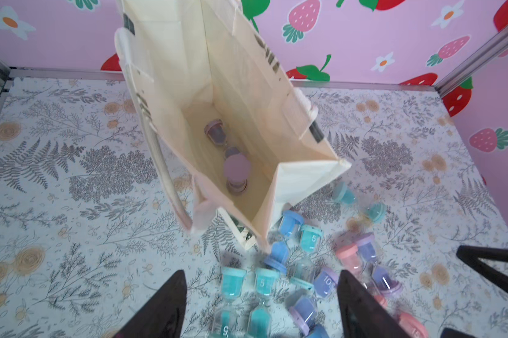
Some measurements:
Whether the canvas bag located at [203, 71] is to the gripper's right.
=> No
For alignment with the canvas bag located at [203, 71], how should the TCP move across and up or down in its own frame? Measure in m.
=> left: 0.109 and up: 0.057
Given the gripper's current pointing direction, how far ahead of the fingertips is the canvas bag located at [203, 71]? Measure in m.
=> 0.331
